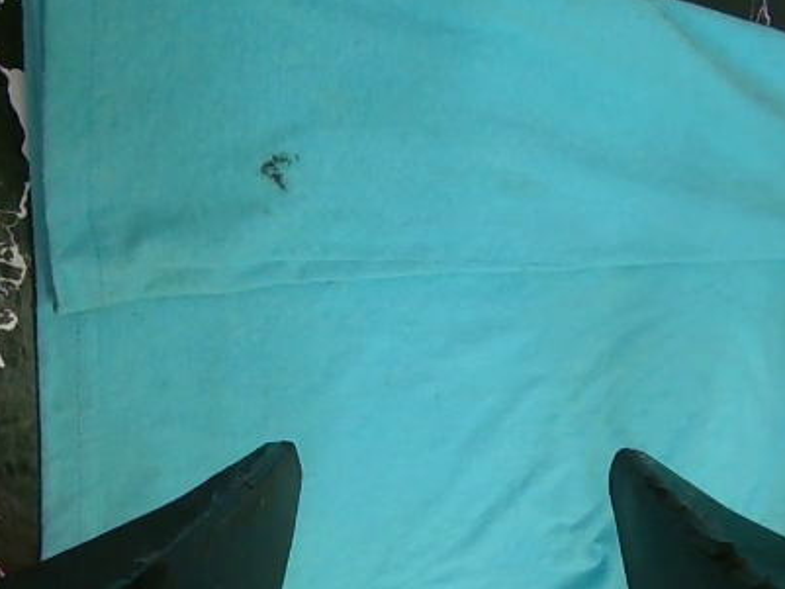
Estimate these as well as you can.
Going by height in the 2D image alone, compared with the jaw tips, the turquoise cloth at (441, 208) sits higher.
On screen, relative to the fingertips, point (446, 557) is lower.
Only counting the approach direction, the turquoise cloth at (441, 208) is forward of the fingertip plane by 14.2 cm.
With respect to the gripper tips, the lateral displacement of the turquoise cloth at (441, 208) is 0.7 cm to the left.
